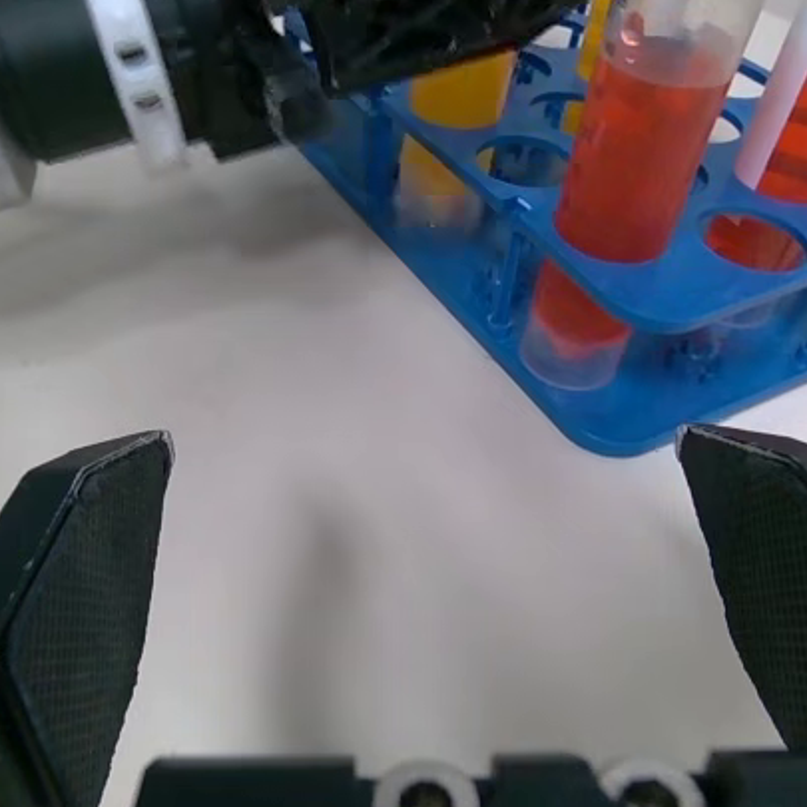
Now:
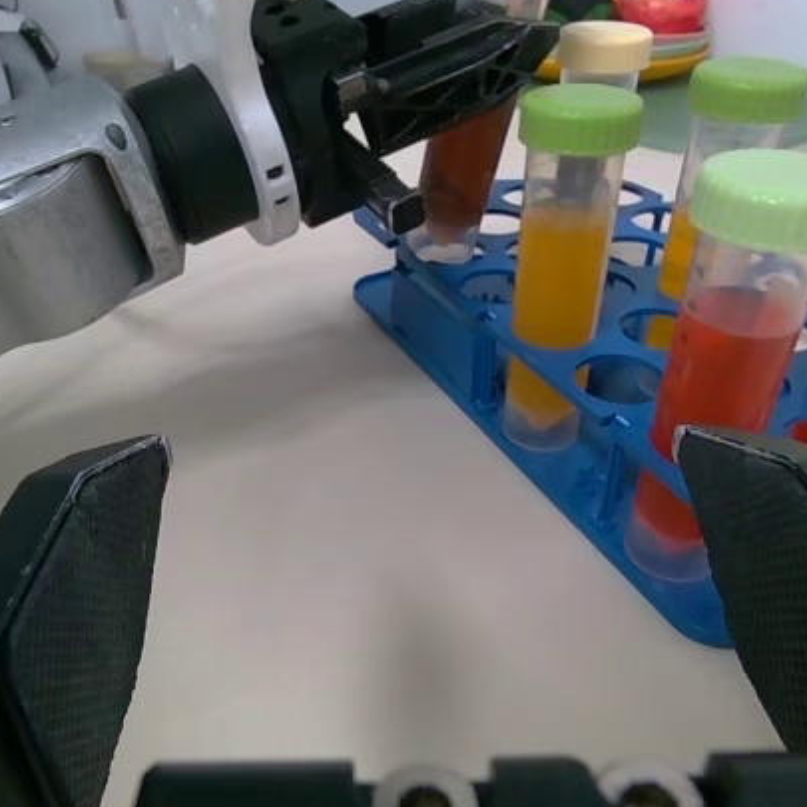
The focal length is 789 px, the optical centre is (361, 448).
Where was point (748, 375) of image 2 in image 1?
[666, 141]
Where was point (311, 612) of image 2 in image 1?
[170, 417]
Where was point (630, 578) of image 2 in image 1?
[524, 386]
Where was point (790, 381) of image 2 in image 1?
[707, 171]
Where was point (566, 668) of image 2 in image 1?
[449, 476]
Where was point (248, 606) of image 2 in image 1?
[97, 410]
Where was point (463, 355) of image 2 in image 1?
[356, 143]
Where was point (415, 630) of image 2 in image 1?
[286, 436]
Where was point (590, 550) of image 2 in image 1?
[484, 358]
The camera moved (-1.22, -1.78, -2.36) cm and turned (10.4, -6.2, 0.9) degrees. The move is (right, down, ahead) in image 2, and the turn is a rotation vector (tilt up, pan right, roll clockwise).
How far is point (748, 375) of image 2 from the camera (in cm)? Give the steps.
In image 1: (666, 141)
Lens distortion: small
With the camera's turn undone = (666, 141) rotated by (-10.4, 6.2, -0.9) degrees = (745, 281)
Disparity in y = 281 − 375 = -94 px
Pixels from centre = 281 − 448 = -167 px
Depth = (focal length × move down − pixels from centre × move ahead) ÷ disparity = (789 × (-1.78) − (-167) × (-2.36)) ÷ (-94) = (-1404.42 − 394.12) ÷ (-94) = -1798.54 ÷ (-94) = 19.1 cm
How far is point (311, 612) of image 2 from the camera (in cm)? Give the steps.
In image 1: (170, 417)
Lens distortion: small
With the camera's turn undone = (170, 417) rotated by (-10.4, 6.2, -0.9) degrees = (258, 563)
Disparity in x = 258 − 311 = -53 px
Pixels from centre = 258 − 361 = -103 px
Depth = (focal length × move right − pixels from centre × move ahead) ÷ disparity = (789 × (-1.22) − (-103) × (-2.36)) ÷ (-53) = (-962.58 − 243.08) ÷ (-53) = -1205.66 ÷ (-53) = 22.7 cm
